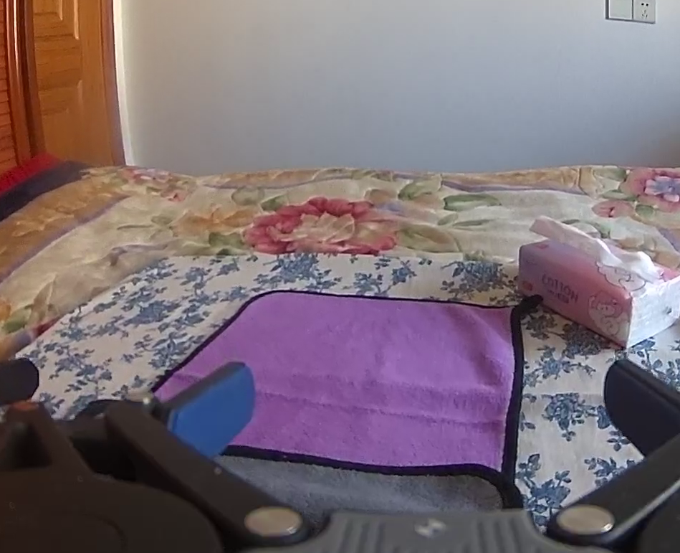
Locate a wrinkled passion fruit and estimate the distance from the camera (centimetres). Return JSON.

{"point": null, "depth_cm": null}

